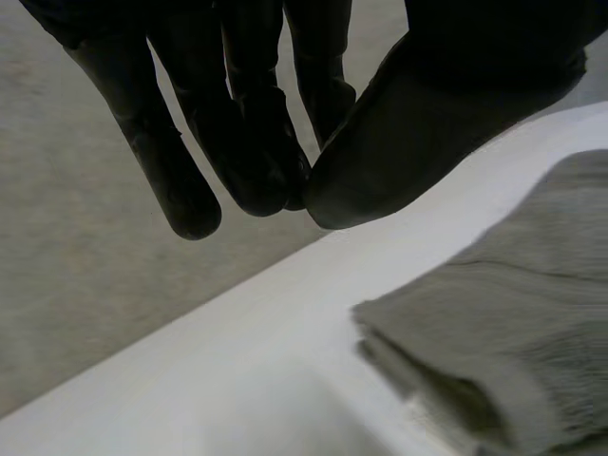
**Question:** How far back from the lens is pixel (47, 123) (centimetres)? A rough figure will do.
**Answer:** 51 centimetres

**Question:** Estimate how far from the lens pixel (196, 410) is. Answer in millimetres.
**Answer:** 351 millimetres

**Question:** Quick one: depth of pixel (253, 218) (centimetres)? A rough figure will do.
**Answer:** 63 centimetres

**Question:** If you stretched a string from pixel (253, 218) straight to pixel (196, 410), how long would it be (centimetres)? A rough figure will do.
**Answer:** 33 centimetres

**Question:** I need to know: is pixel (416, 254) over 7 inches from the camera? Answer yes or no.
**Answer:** yes

